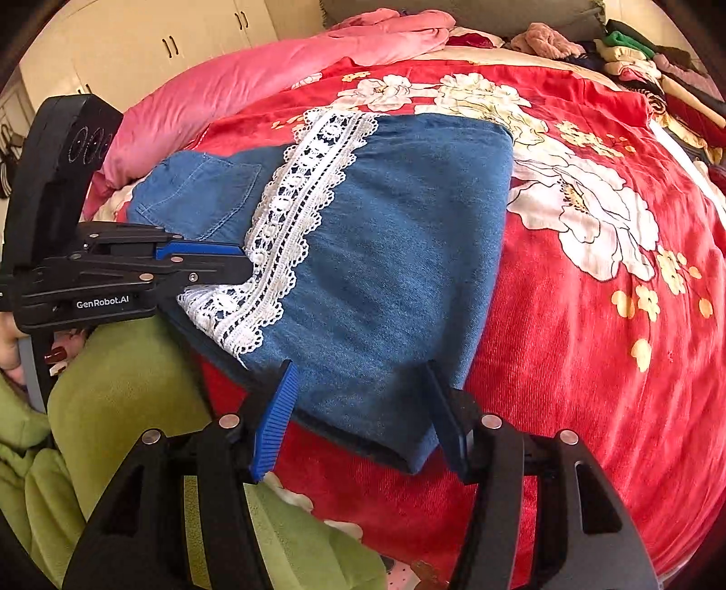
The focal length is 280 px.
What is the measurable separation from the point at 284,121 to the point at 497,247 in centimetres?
37.6

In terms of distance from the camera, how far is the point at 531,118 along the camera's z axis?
23.1 centimetres

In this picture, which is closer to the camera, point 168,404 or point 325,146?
point 168,404

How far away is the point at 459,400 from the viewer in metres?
0.085

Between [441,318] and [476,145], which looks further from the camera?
[476,145]

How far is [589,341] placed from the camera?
96 millimetres

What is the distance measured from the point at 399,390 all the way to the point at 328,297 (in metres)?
0.057

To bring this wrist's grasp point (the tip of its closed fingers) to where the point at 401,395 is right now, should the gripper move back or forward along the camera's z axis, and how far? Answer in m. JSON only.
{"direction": "back", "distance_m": 0.020}

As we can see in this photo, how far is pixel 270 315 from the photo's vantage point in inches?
5.49

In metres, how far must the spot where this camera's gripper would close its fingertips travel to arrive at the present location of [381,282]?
0.045

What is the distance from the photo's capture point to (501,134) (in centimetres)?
15.9

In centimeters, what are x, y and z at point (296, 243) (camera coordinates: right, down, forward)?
(-3.6, -3.1, 15.4)

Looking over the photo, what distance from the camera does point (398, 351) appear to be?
0.116 metres

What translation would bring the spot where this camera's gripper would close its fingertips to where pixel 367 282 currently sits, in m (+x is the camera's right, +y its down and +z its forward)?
(0.002, -0.044, 0.004)

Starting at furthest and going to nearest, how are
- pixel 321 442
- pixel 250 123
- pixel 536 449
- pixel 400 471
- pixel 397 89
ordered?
pixel 250 123
pixel 397 89
pixel 321 442
pixel 400 471
pixel 536 449

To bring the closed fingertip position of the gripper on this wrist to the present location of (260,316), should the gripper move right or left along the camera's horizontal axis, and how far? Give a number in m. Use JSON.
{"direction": "left", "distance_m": 0.053}

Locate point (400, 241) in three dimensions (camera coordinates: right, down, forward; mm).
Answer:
(20, -29, 138)

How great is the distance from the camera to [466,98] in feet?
0.899

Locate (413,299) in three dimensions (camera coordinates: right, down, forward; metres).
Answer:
(0.024, 0.001, 0.124)

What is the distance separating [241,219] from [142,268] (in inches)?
4.03

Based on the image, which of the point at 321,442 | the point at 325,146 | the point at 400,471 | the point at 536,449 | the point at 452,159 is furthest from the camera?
the point at 325,146

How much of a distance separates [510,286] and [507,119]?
242 mm

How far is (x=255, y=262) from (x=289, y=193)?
0.052m

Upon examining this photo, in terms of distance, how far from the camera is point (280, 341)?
0.131 m

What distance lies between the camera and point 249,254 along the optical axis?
0.533 feet

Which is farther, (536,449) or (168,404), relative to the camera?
(168,404)

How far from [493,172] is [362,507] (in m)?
0.200
